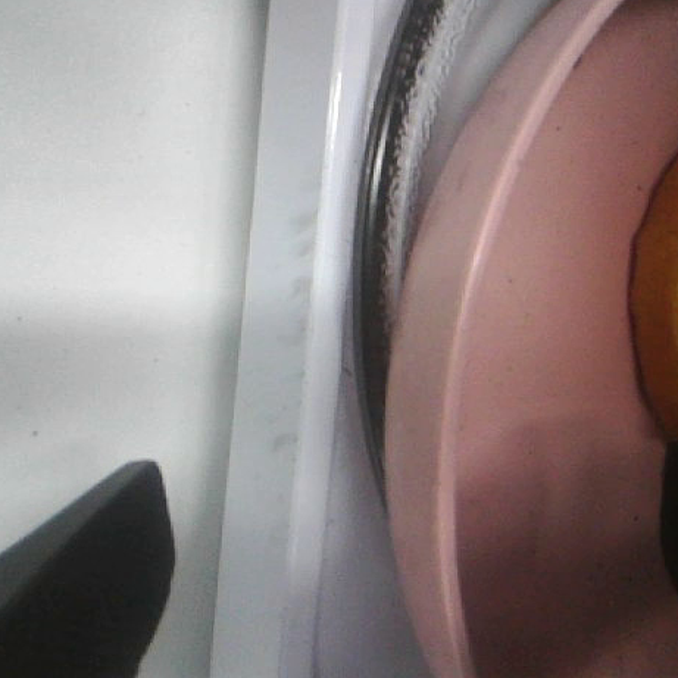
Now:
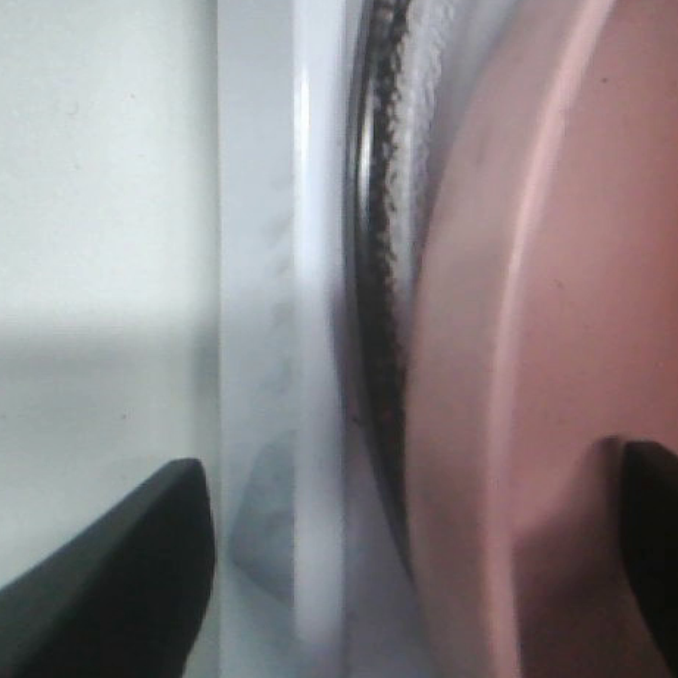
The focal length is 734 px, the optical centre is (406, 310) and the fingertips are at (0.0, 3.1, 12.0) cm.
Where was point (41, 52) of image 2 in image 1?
[121, 63]
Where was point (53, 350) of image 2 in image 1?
[107, 313]
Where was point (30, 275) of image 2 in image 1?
[95, 248]
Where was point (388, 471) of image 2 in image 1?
[371, 408]
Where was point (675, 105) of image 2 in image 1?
[613, 149]
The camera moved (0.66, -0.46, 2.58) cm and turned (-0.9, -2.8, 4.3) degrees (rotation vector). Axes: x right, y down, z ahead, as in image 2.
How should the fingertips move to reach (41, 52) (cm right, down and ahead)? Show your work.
In image 1: (121, 63)
Lens distortion: small
Without the rotation = (121, 63) rotated by (0.9, 2.8, -4.3) degrees = (142, 75)
Shift in x = 142 - 41 = 101 px
Pixels from centre = 142 - 406 = -264 px
Depth = (focal length × move right - pixels from centre × move ahead) / shift = (734 × 0.66 - (-264) × 2.58) / 101 = (484.44 - (-681.12)) / 101 = 1165.56 / 101 = 11.5 cm
Right of the camera = (x - centre x) × depth / focal length = (41 - 406) × 11.5 / 734 = -5.7 cm
Down from the camera = (y - centre y) × depth / focal length = (52 - 310) × 11.5 / 734 = -4.0 cm
Offset = (right, down, depth) - fingertips = (-5.7, -4.0, 11.5) - (0.0, 3.1, 12.0) = (-5.7, -7.1, -0.5) cm
Between the fingers? no
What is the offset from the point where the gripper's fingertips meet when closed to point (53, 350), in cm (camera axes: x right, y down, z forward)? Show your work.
In image 1: (107, 313)
Lens distortion: small
Without the rotation = (107, 313) rotated by (0.9, 2.8, -4.3) degrees = (149, 322)
Shift in x = 149 - 53 = 96 px
Pixels from centre = 149 - 406 = -257 px
Depth = (focal length × move right - pixels from centre × move ahead) / shift = (734 × 0.66 - (-257) × 2.58) / 96 = (484.44 - (-663.06)) / 96 = 1147.5 / 96 = 12.0 cm
Right of the camera = (x - centre x) × depth / focal length = (53 - 406) × 12.0 / 734 = -5.8 cm
Down from the camera = (y - centre y) × depth / focal length = (350 - 310) × 12.0 / 734 = 0.7 cm
Offset = (right, down, depth) - fingertips = (-5.8, 0.7, 12.0) - (0.0, 3.1, 12.0) = (-5.8, -2.4, 0.0) cm
Between the fingers? no
